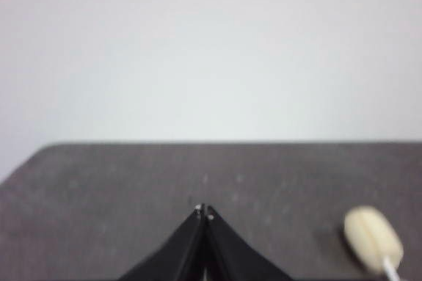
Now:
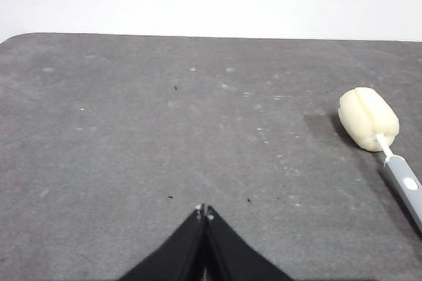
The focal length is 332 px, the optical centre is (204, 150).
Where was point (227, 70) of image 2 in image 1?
[238, 179]
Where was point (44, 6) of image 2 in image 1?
[74, 122]
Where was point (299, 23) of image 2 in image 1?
[303, 130]
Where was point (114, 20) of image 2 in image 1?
[135, 132]
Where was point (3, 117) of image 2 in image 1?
[30, 238]
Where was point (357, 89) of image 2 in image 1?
[360, 208]
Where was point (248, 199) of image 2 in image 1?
out of view
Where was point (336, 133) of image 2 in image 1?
[343, 252]
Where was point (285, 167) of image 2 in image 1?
out of view
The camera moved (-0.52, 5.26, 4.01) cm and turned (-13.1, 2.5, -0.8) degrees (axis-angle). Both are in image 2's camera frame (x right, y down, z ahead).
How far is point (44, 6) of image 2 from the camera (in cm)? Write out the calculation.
In image 1: (74, 122)
Lens distortion: small
Without the rotation = (74, 122) rotated by (13.1, -2.5, 0.8) degrees = (51, 39)
Parallax in y = 39 - 6 = 33 px
Pixels from centre = 39 - 150 = -111 px
Depth = (focal length * move down - pixels from centre * move ahead) / parallax = (332 * 5.26 - (-111) * 4.01) / 33 = (1746.32 - (-445.11)) / 33 = 2191.43 / 33 = 66.4 cm
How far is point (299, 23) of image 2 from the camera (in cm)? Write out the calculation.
In image 1: (303, 130)
Lens distortion: small
Without the rotation = (303, 130) rotated by (13.1, -2.5, 0.8) degrees = (292, 53)
Parallax in y = 53 - 23 = 30 px
Pixels from centre = 53 - 150 = -97 px
Depth = (focal length * move down - pixels from centre * move ahead) / parallax = (332 * 5.26 - (-97) * 4.01) / 30 = (1746.32 - (-388.97)) / 30 = 2135.29 / 30 = 71.2 cm
